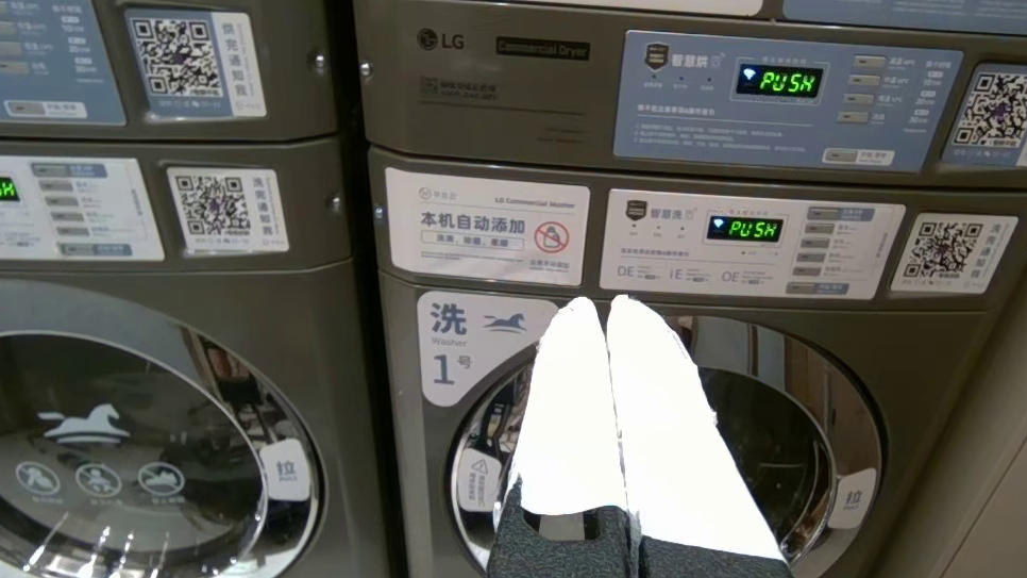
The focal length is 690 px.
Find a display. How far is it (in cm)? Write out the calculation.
Pixel: (763, 79)
Edges: (737, 78), (820, 84)
Size in pixels = sqrt((820 - 737)^2 + (84 - 78)^2) = 83 px
Physical size: about 6.8 cm
Depth = focal length * physical size / size in pixels = 690 * 6.8 / 83 = 56.5 cm
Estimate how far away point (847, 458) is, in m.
0.807
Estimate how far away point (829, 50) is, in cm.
53.8
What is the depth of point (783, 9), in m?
0.521
